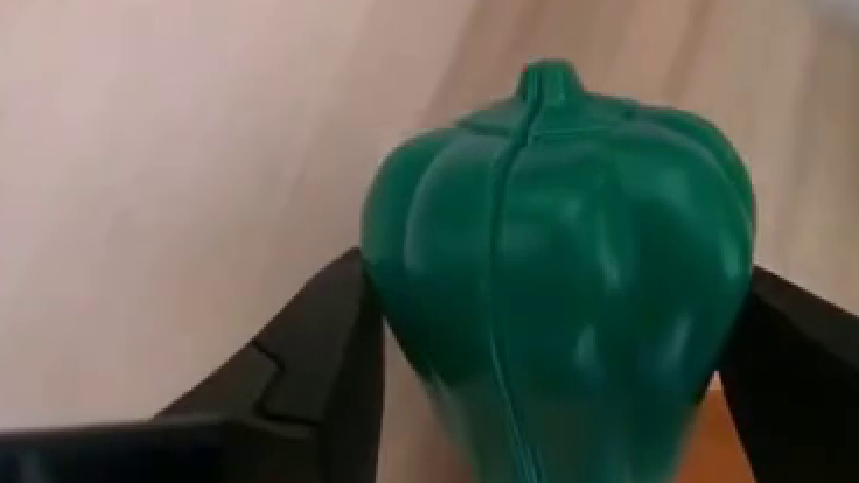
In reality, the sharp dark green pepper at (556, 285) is 45 mm wide.
